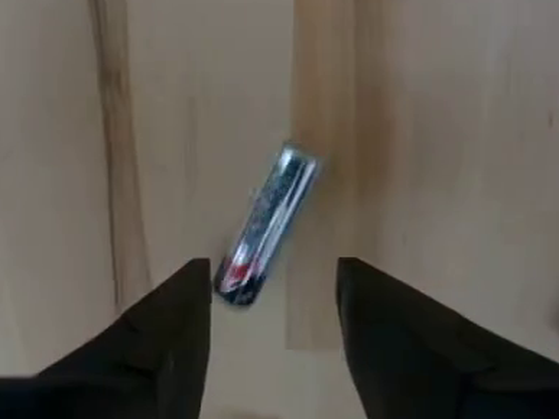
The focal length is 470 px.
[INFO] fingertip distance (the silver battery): 0.026 metres
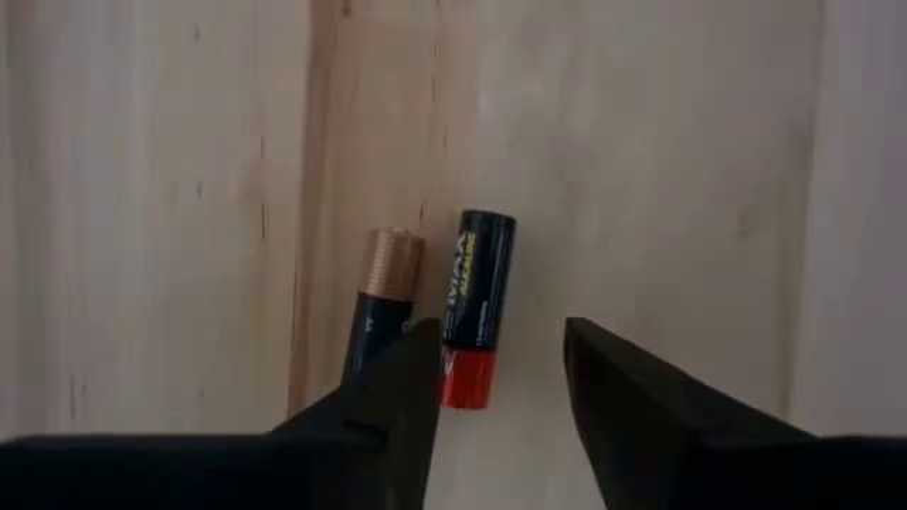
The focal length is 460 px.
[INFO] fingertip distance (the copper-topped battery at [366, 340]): 0.033 metres
